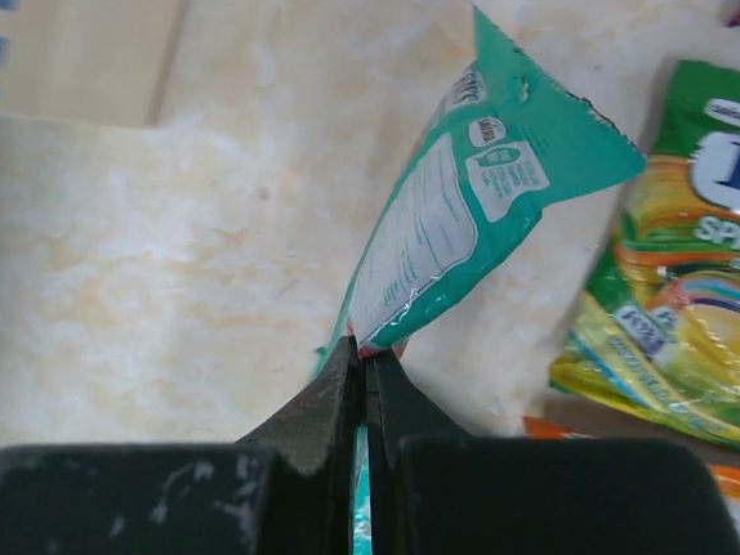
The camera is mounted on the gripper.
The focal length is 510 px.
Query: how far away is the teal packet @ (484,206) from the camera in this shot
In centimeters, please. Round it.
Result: About 12 cm.
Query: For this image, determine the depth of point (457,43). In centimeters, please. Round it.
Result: It's 26 cm away.
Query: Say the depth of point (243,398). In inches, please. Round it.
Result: 14 in from the camera.
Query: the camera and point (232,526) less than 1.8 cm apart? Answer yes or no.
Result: no
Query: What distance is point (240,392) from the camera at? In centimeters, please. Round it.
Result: About 35 cm from the camera.
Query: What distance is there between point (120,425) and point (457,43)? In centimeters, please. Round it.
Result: That's roughly 36 cm.
